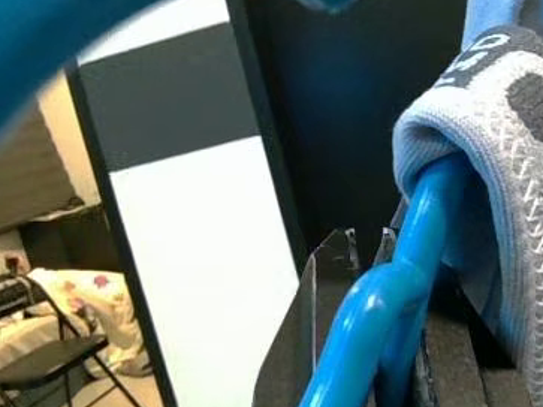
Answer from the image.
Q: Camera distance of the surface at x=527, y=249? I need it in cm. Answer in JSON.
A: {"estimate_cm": 8.0}
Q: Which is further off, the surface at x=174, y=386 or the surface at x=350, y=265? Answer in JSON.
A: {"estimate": "surface at x=174, y=386"}
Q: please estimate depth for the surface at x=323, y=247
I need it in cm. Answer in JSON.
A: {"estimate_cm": 8.7}
